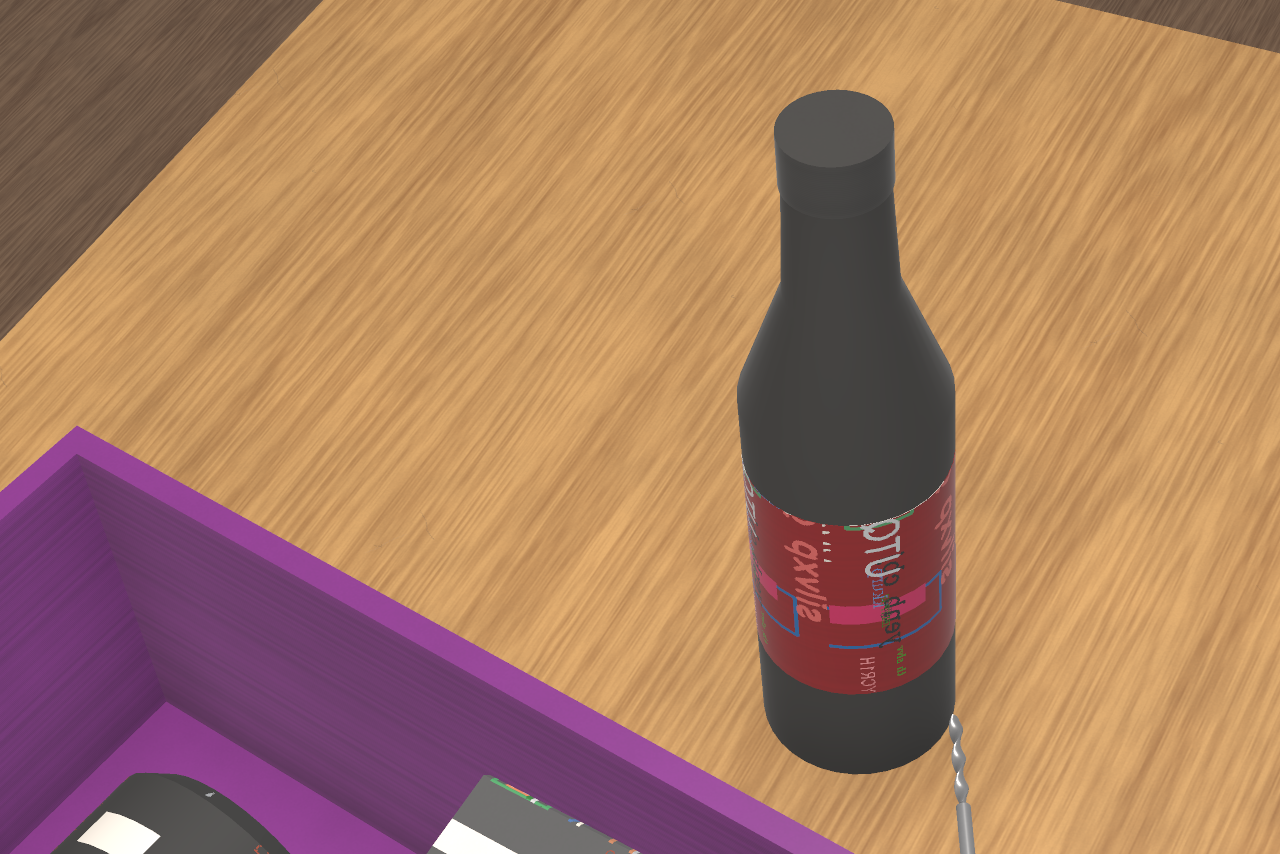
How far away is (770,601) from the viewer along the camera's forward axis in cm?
74.7

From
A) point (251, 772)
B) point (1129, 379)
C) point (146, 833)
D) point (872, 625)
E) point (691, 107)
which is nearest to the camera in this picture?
point (146, 833)

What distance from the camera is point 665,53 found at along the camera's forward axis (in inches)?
40.92

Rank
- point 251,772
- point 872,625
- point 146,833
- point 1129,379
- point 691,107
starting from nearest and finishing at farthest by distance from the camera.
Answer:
point 146,833, point 872,625, point 251,772, point 1129,379, point 691,107

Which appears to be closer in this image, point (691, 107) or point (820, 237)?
point (820, 237)

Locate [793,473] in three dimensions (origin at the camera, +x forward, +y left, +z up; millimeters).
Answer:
(695, -41, -13)

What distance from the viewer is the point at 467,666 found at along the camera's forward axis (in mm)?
675

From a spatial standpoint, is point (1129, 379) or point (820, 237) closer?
point (820, 237)

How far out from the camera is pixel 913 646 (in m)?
0.749

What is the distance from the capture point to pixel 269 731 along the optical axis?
788 millimetres

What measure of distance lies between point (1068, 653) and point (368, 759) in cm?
22.4

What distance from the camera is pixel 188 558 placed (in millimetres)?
741

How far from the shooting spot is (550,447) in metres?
0.894

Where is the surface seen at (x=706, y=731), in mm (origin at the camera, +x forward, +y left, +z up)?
(803, -21, -95)

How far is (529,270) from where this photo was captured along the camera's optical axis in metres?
0.957

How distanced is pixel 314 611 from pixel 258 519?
0.178 meters

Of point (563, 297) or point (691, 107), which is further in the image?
point (691, 107)

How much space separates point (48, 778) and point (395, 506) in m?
0.155

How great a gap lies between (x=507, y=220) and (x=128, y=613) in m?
0.254

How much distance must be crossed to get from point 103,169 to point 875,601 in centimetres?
182.1

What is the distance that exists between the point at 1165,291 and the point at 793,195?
31.4cm

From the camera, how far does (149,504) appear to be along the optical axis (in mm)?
733

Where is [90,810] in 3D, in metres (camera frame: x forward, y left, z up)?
(0.800, 0.171, -0.119)
